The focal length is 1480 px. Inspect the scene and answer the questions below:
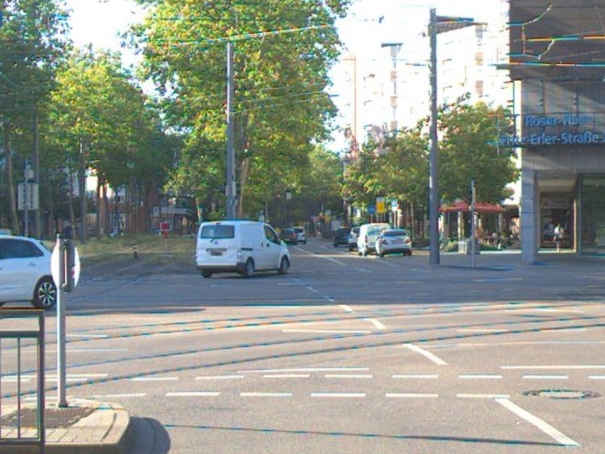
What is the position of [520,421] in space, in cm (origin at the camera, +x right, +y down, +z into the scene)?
(179, 152, 1202)

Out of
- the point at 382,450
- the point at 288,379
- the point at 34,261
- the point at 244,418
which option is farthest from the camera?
the point at 34,261

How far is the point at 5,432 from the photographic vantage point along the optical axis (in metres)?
10.1

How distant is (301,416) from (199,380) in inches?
143

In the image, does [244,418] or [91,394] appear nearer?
[244,418]

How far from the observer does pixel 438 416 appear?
488 inches

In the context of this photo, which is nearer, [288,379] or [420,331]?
[288,379]

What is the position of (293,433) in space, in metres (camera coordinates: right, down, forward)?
(-0.07, 1.50, 11.30)

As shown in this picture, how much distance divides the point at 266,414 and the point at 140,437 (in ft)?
5.23

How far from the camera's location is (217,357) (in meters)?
18.7

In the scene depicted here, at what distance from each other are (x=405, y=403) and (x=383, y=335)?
860 centimetres

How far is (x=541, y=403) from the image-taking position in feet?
43.9

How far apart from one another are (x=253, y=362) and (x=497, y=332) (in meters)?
5.54

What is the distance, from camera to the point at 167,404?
13262mm

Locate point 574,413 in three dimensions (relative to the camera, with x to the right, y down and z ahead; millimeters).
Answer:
(2343, 1526, 12615)

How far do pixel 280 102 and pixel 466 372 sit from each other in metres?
60.9

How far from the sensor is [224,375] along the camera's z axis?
53.2 feet

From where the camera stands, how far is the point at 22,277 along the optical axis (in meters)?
30.3

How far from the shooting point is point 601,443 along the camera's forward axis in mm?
10927

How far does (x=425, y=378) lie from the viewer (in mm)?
15501

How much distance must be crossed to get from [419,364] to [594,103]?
47937 mm

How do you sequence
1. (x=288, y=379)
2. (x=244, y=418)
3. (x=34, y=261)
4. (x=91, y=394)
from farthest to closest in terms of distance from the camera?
(x=34, y=261)
(x=288, y=379)
(x=91, y=394)
(x=244, y=418)

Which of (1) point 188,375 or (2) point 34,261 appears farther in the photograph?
(2) point 34,261
